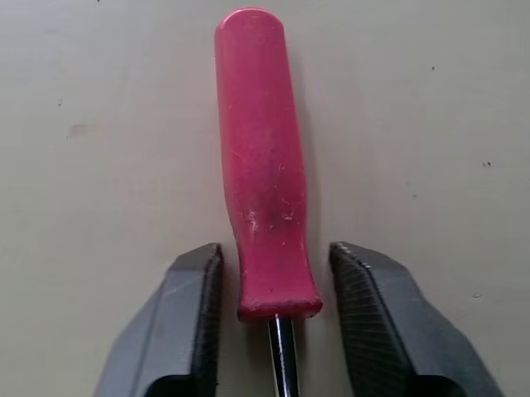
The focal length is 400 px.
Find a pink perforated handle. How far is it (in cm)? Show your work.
Position in the image: (264, 177)
Endpoints: (223, 168), (302, 159)
Size in the image = sqrt((302 - 223)**2 + (168 - 159)**2) = 80 px
Physical size ~ 2.0 cm
Distance = focal length * physical size / size in the image = 400 * 2.0 / 80 = 10.0 cm
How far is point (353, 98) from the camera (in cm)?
11.6
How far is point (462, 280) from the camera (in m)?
0.097
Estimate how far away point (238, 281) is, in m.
0.100
